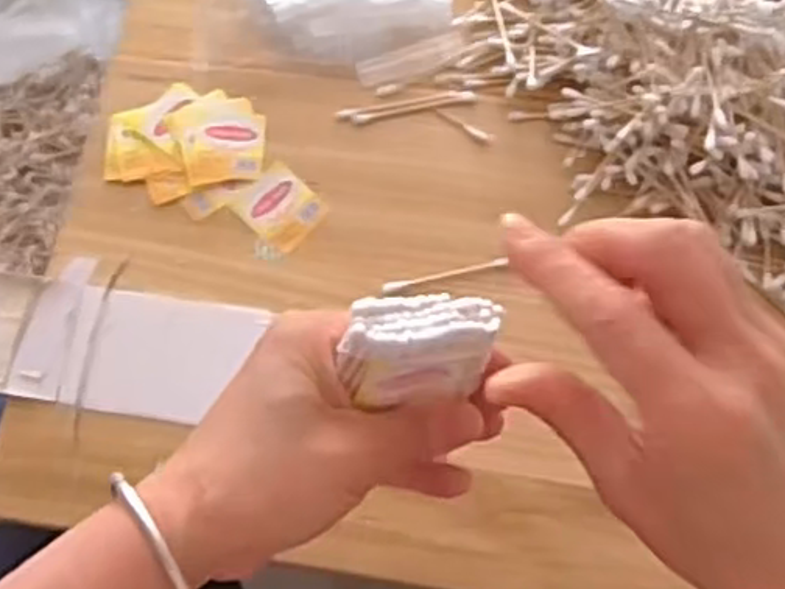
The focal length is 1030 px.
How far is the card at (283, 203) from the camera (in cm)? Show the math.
Edge pixels: (237, 188), (296, 248)
True size ≈ 4.7 cm
Size in pixels = √((296 - 237)² + (248 - 188)²) = 84 px
Depth = focal length × true size / size in pixels = 1030 × 4.7 / 84 = 57.6 cm
